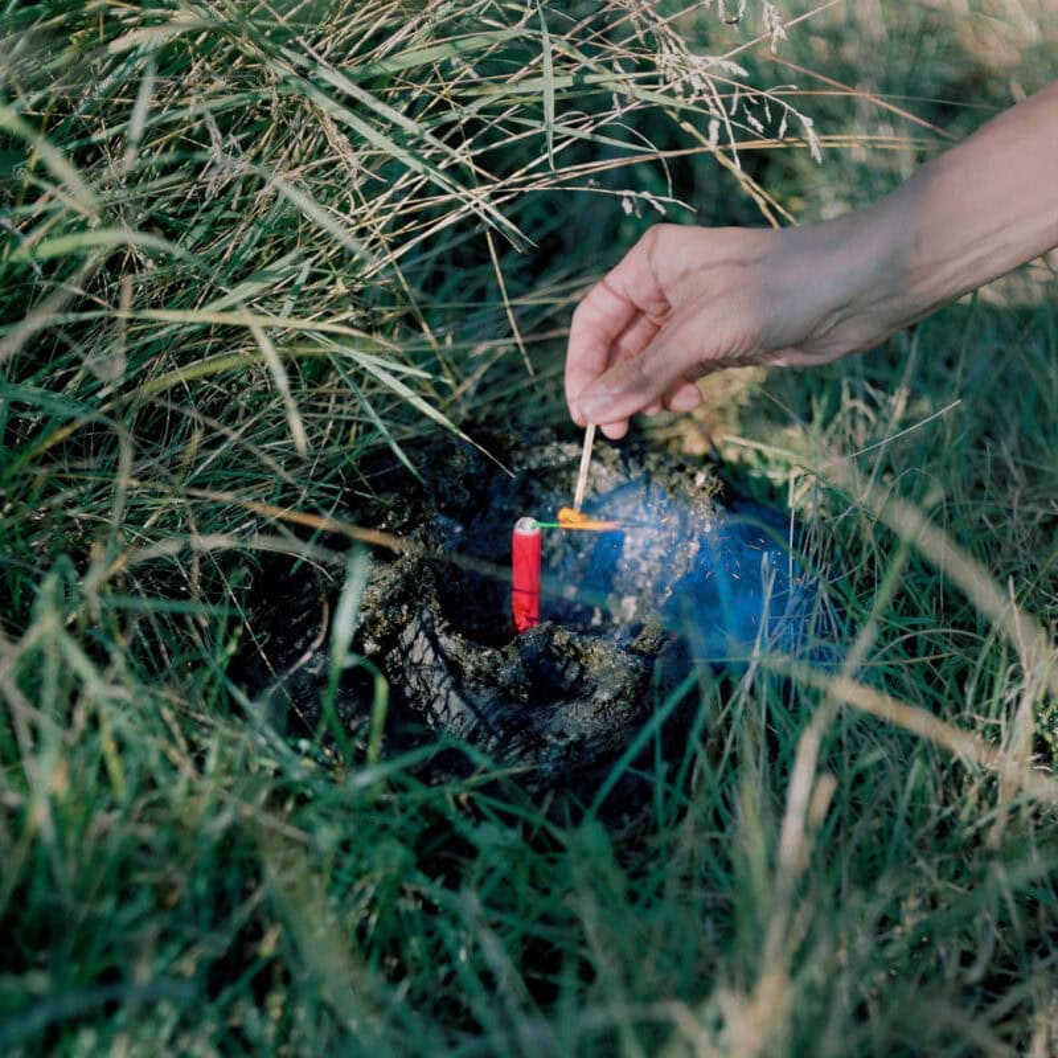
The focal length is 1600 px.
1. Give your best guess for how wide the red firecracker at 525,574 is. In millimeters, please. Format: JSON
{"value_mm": 12}
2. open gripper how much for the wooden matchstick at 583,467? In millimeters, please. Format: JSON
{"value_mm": 3}
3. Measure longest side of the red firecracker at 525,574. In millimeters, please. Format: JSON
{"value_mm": 49}
